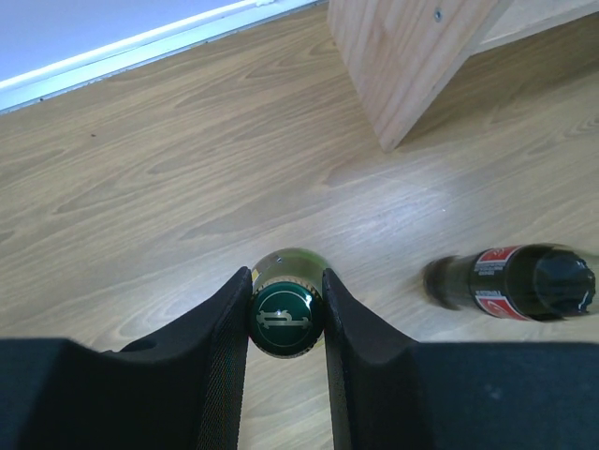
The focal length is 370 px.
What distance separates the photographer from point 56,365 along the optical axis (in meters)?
0.033

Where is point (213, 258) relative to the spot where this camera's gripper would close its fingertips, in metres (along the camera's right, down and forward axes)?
(-0.100, 0.016, 0.295)

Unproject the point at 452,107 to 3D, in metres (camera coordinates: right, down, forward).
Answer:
(0.201, -0.163, 0.486)

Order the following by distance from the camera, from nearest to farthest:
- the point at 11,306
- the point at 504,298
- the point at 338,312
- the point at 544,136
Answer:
the point at 338,312 → the point at 504,298 → the point at 11,306 → the point at 544,136

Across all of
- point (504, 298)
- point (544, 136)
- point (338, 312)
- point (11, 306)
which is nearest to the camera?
point (338, 312)

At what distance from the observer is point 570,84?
0.498 metres

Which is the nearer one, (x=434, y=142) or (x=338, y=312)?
(x=338, y=312)

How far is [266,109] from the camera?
0.474 meters

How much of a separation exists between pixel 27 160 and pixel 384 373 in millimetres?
554

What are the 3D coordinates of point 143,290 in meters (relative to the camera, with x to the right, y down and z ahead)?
(-0.189, 0.072, 0.435)

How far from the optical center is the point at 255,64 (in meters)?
0.482

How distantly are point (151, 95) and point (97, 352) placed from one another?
50.6 cm

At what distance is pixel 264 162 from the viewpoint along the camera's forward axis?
0.464 meters

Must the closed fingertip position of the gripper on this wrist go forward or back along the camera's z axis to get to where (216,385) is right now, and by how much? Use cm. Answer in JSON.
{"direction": "back", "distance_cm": 10.3}

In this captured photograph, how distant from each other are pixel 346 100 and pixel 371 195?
0.130 meters

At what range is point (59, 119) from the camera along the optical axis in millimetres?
461

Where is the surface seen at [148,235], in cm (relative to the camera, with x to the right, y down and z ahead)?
(-18.7, 0.8, 44.5)

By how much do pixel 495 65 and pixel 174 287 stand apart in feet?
1.688

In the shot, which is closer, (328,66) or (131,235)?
(131,235)

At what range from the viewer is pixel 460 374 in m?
0.032

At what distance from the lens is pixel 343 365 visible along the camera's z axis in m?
0.032

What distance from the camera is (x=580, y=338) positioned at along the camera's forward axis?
450 mm

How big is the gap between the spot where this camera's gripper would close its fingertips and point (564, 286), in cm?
21.5

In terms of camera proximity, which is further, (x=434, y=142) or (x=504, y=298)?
(x=434, y=142)

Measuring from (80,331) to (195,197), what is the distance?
8.11 inches

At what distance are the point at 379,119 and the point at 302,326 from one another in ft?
1.324

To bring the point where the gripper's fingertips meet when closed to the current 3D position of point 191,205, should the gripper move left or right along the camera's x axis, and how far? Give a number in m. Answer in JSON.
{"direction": "left", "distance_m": 0.130}
